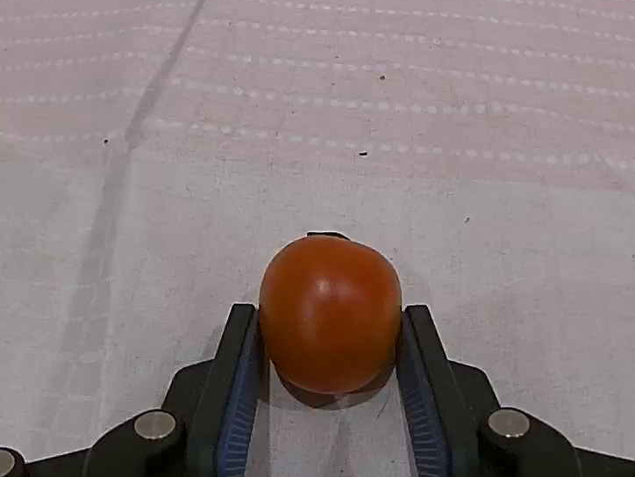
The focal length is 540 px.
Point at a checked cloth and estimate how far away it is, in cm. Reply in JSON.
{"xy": [418, 80], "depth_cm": 18.6}
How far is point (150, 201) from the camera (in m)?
0.15
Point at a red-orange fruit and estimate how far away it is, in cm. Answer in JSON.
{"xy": [331, 321], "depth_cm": 10.3}
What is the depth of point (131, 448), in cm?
7.0
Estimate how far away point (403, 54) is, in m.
0.19
